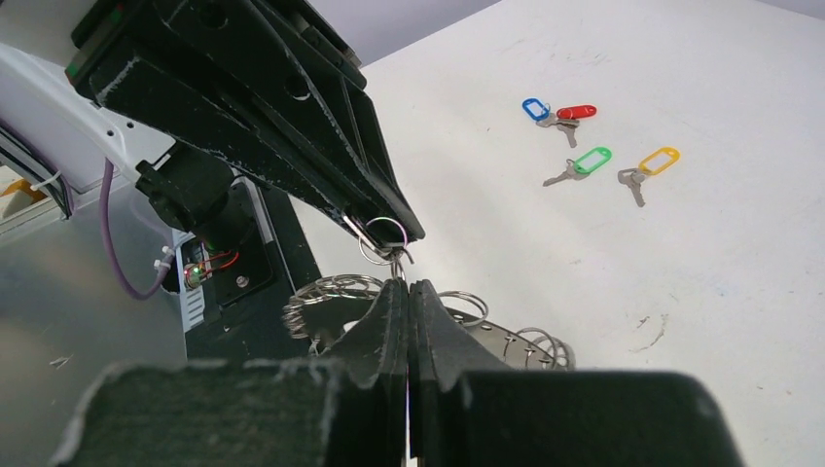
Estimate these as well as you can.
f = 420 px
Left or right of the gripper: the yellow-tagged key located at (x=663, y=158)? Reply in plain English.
Measured against the claw, the yellow-tagged key located at (x=663, y=158) lies right.
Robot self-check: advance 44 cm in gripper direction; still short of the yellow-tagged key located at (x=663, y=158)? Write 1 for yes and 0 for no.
0
